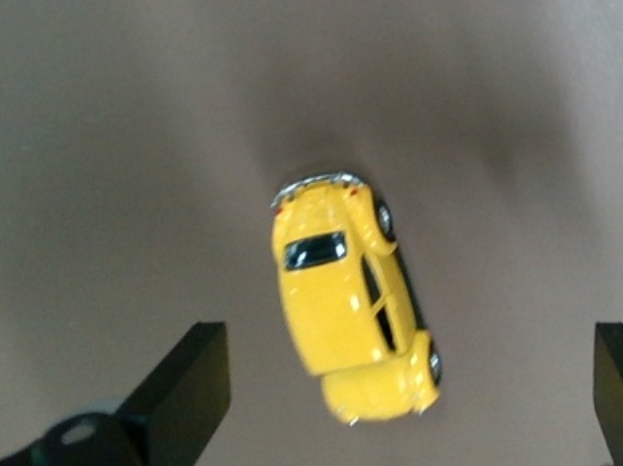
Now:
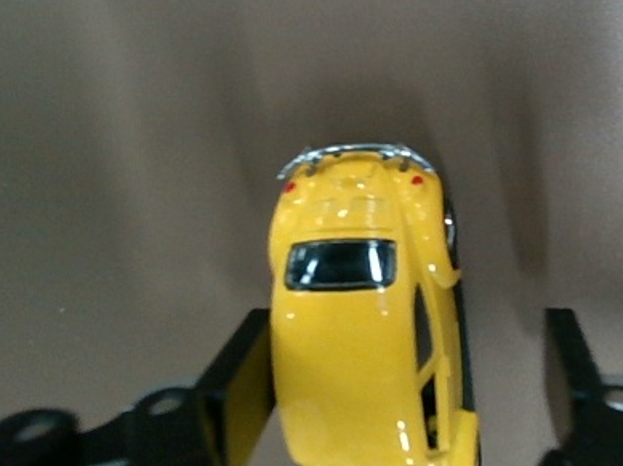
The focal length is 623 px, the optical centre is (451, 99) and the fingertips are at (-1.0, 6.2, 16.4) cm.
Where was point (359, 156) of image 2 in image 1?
[318, 184]
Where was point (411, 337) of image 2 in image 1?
[364, 288]
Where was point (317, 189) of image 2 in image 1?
[296, 208]
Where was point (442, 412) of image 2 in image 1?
[396, 330]
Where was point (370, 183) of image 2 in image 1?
[327, 199]
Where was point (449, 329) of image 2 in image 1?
[392, 277]
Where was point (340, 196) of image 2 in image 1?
[310, 210]
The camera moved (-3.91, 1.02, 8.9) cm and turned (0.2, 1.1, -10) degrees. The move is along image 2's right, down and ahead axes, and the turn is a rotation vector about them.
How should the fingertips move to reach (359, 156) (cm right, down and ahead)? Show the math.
Same point in image 1: (318, 184)
Lens distortion: small
Without the rotation = (318, 184) rotated by (-0.2, -1.1, 10) degrees = (292, 161)
Disparity in x = 292 − 359 = -67 px
Pixels from centre = 292 − 451 = -159 px
Depth = (focal length × move right − pixels from centre × move ahead) / disparity = (623 × (-3.91) − (-159) × 8.9) / (-67) = (-2435.93 − (-1415.1)) / (-67) = -1020.83 / (-67) = 15.2 cm
Right of the camera = (x − centre x) × depth / focal length = (359 − 451) × 15.2 / 623 = -2.2 cm
Down from the camera = (y − centre y) × depth / focal length = (156 − 99) × 15.2 / 623 = 1.4 cm
Offset = (right, down, depth) − fingertips = (-2.2, 1.4, 15.2) − (-1.0, 6.2, 16.4) = (-1.2, -4.8, -1.2) cm
Would the fingertips close on that exact spot? no
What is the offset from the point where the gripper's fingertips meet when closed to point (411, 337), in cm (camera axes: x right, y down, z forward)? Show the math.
Same point in image 1: (364, 288)
Lens distortion: small
Without the rotation = (364, 288) rotated by (-0.2, -1.1, 10) degrees = (320, 272)
Disparity in x = 320 − 411 = -91 px
Pixels from centre = 320 − 451 = -131 px
Depth = (focal length × move right − pixels from centre × move ahead) / disparity = (623 × (-3.91) − (-131) × 8.9) / (-91) = (-2435.93 − (-1165.9)) / (-91) = -1270.03 / (-91) = 14.0 cm
Right of the camera = (x − centre x) × depth / focal length = (411 − 451) × 14.0 / 623 = -0.9 cm
Down from the camera = (y − centre y) × depth / focal length = (337 − 99) × 14.0 / 623 = 5.3 cm
Offset = (right, down, depth) − fingertips = (-0.9, 5.3, 14.0) − (-1.0, 6.2, 16.4) = (0.1, -0.9, -2.4) cm
Would the fingertips close on that exact spot? maybe
